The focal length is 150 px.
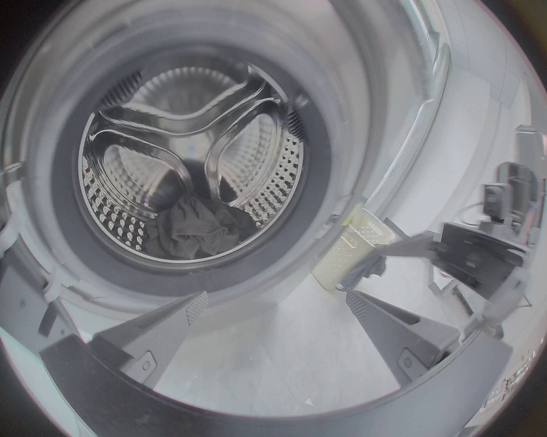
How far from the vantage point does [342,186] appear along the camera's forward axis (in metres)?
0.18

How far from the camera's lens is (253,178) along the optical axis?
17.70 inches

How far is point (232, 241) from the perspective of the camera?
0.29 m

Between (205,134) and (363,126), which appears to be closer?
(363,126)

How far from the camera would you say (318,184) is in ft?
0.61

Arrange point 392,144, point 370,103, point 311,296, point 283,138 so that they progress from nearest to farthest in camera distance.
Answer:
point 370,103, point 392,144, point 283,138, point 311,296

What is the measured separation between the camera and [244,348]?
1.236 ft

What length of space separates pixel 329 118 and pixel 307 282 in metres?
0.71

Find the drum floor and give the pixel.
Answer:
[130,229]

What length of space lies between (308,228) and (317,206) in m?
0.04

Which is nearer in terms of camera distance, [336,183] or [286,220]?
[336,183]

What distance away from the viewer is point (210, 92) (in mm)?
245

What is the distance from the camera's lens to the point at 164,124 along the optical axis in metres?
0.23

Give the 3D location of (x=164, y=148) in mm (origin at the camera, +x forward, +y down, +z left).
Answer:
(264, -154, 241)

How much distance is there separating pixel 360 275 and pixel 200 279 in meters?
0.56

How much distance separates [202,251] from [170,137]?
0.833 feet

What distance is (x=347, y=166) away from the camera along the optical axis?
6.18 inches

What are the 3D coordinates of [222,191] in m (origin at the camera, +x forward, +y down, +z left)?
(0.426, -0.081, 0.152)
